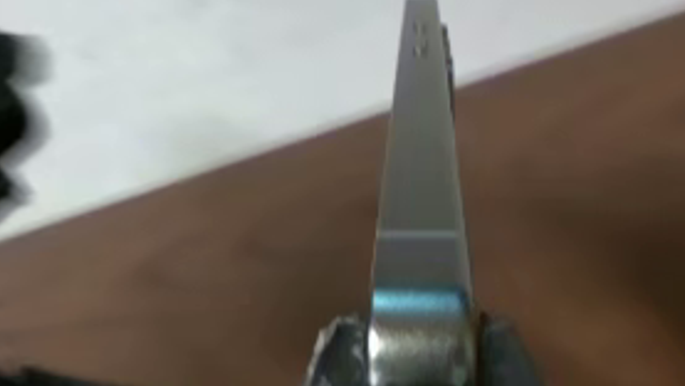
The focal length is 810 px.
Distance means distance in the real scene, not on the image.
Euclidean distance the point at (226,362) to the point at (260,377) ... 33 mm
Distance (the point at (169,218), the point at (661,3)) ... 411 mm
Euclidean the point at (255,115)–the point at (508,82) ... 196 mm
